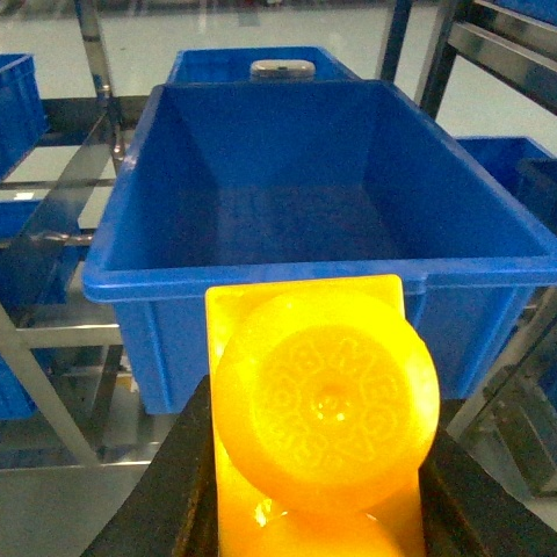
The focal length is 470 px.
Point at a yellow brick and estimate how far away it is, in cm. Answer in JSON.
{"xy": [319, 406], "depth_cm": 6.4}
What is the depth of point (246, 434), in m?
0.063
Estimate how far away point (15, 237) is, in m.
0.580
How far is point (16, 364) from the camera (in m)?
0.590
